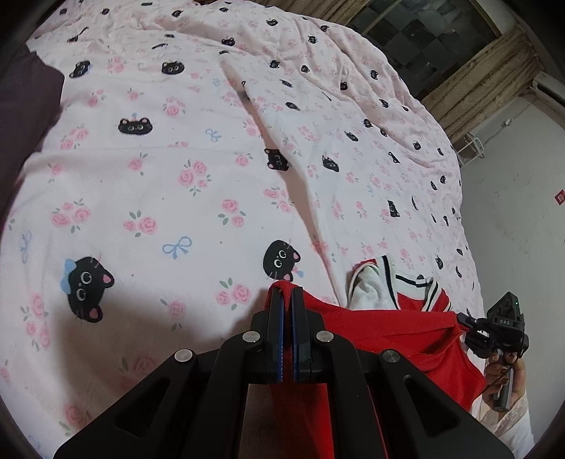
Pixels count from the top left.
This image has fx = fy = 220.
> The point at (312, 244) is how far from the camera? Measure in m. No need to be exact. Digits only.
0.17
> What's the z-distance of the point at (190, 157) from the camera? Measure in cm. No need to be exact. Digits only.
15
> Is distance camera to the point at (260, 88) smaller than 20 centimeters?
Nope
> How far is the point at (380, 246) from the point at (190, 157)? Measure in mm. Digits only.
216
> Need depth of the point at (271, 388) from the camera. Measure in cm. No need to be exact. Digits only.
11
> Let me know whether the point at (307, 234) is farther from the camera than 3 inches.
Yep
